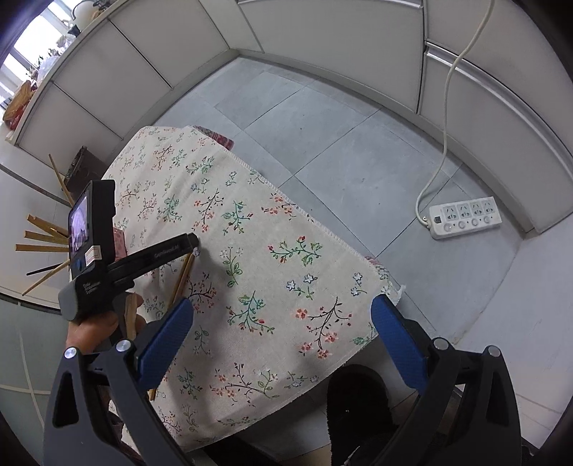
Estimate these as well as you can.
What's the depth to the point at (201, 210)?
(A) 119 mm
(B) 185 mm
(C) 285 mm
C
What's the range from the camera to the point at (382, 97)?
(A) 1699 mm
(B) 909 mm
(C) 486 mm
C
closest to cam between the point at (102, 205) and the point at (279, 417)?
(A) the point at (102, 205)
(B) the point at (279, 417)
A
Find which of the point at (161, 392) and the point at (251, 393) lies farther from the camera.
(A) the point at (251, 393)
(B) the point at (161, 392)
B
How distant is the point at (102, 205) from the point at (279, 417)?
(A) 275 mm
(B) 541 mm
(C) 140 mm
(D) 71 mm
B
What is the depth value of the point at (138, 331)?
(A) 167 mm
(B) 90 mm
A
Measure the point at (251, 393) to the point at (161, 392), straight line.
(A) 224 mm
(B) 321 mm
(C) 157 mm
C
